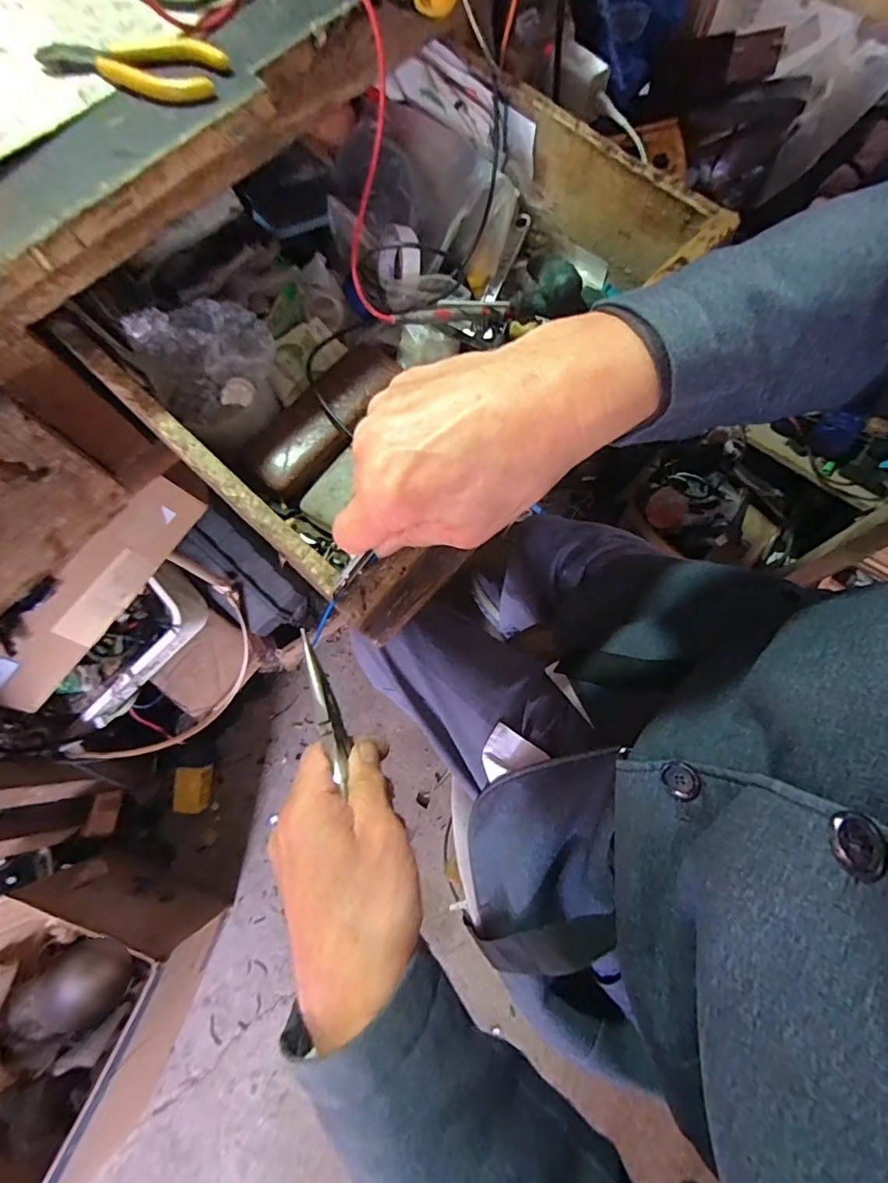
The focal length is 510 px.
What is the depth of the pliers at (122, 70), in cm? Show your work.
Opposite edges: (45, 73), (230, 62)
Real size parallel to the image plane ≈ 10.4 cm
Apparent size = sqrt((230 - 45)^2 + (73 - 62)^2) = 185 px
Depth = focal length * real size / apparent size = 510 * 10.4 / 185 = 28.7 cm
